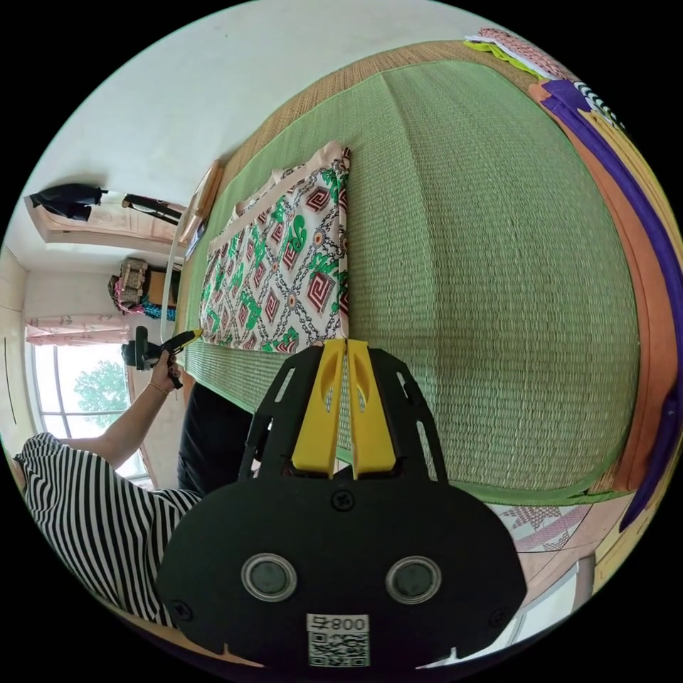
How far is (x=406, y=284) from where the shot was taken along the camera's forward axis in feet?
0.57

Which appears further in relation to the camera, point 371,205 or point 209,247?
point 209,247

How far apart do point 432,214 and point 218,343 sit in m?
0.48

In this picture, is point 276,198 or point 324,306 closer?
point 324,306

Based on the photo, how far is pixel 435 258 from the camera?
15.7 cm

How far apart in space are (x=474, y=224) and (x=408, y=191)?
8.2cm

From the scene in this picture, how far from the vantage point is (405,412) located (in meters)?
0.07

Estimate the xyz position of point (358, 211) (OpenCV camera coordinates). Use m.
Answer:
(0.017, -0.160, 0.206)

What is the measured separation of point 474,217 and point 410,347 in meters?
0.13

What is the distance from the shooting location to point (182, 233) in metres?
0.72

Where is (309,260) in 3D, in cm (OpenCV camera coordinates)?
(-4.3, -10.9, 23.7)

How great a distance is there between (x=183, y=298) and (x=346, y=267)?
0.99m

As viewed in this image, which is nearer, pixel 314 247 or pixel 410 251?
pixel 410 251

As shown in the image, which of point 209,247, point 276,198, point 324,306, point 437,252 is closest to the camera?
point 437,252

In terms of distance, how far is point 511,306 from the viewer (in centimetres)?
12.0

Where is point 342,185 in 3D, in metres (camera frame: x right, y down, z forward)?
(-0.002, -0.209, 0.210)

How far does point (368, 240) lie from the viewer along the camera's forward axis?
198mm

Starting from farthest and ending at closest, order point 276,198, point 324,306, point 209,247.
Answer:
point 209,247 → point 276,198 → point 324,306

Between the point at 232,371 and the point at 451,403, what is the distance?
0.40m

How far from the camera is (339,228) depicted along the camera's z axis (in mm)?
208

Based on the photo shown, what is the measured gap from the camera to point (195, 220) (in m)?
0.60

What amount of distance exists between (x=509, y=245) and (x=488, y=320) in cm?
6.7

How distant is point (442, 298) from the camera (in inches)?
6.11
